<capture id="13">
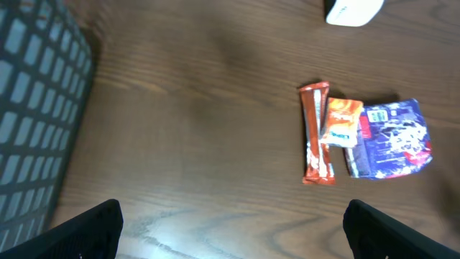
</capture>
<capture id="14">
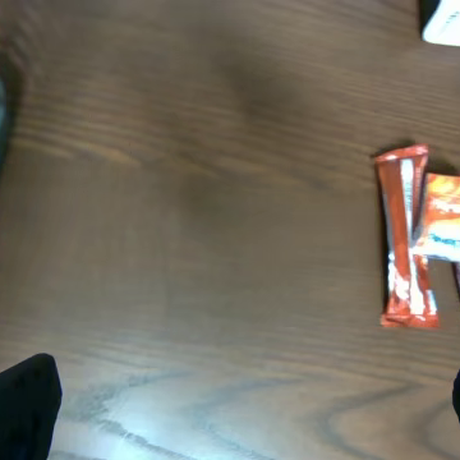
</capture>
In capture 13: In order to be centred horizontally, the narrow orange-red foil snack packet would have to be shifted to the left.
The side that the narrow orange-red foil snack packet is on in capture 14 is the right.
